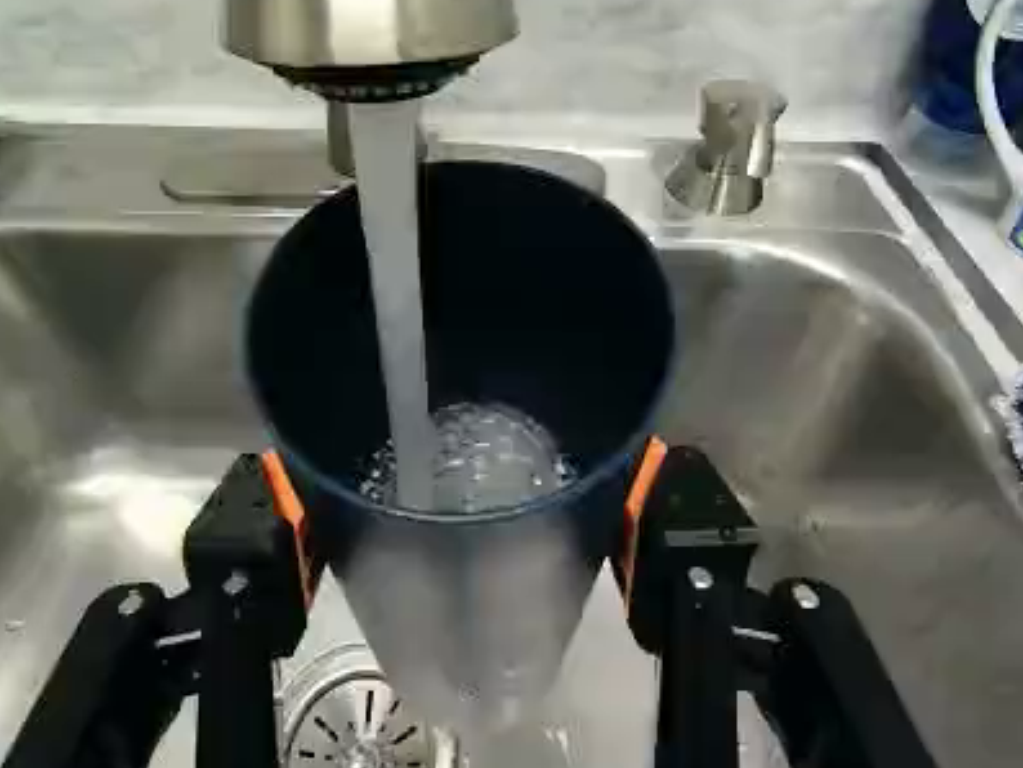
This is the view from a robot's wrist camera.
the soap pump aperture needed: 40 mm
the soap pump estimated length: 73 mm
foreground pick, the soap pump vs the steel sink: The soap pump
